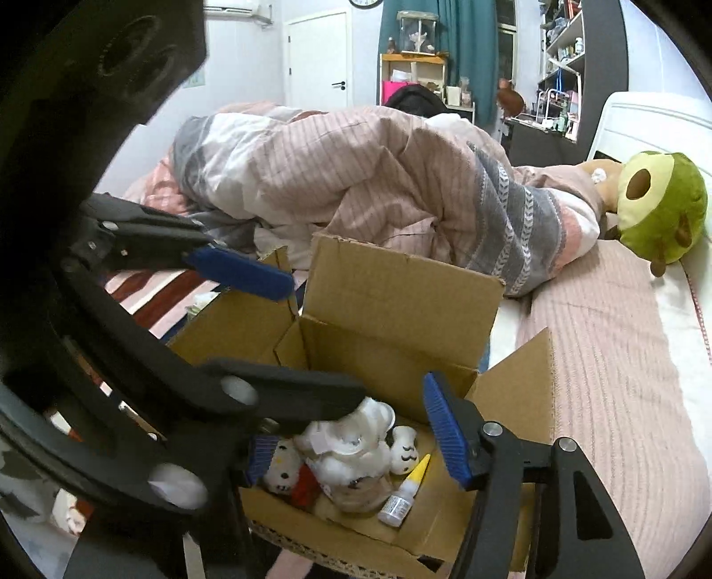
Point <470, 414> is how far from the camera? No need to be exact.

8 cm

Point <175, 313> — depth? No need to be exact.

38 cm

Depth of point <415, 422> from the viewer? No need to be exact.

26 cm

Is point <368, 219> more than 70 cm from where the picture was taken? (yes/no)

No

